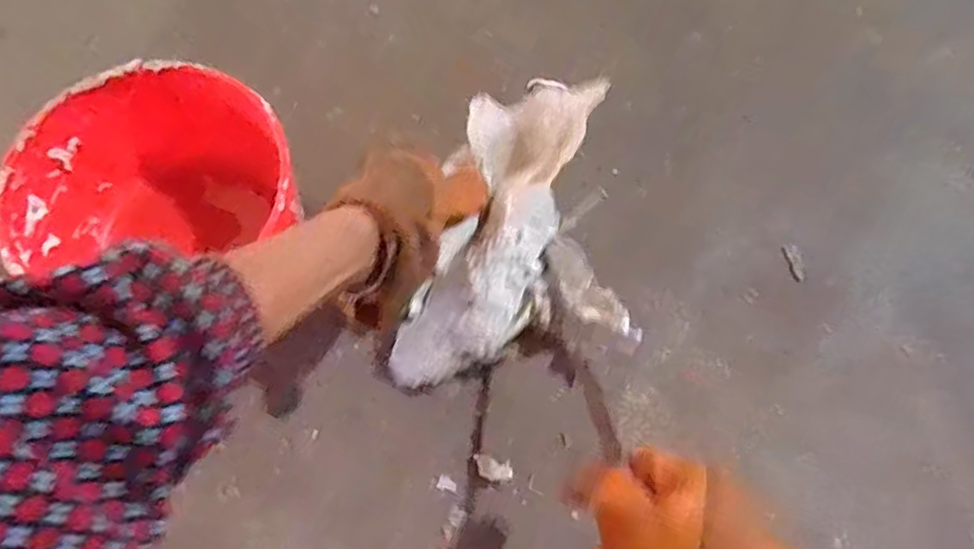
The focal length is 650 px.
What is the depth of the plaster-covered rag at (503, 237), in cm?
44.6
